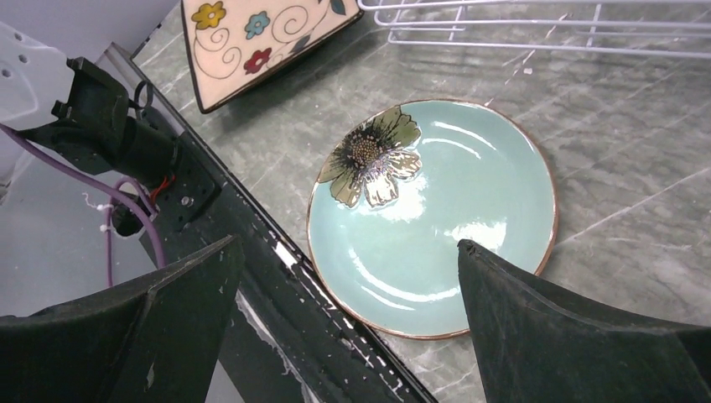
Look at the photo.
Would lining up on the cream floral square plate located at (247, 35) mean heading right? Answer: No.
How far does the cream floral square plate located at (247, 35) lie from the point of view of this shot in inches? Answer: 16.8 inches.
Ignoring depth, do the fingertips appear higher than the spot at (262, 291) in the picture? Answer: Yes.
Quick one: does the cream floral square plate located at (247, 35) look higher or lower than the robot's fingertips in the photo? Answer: Higher.
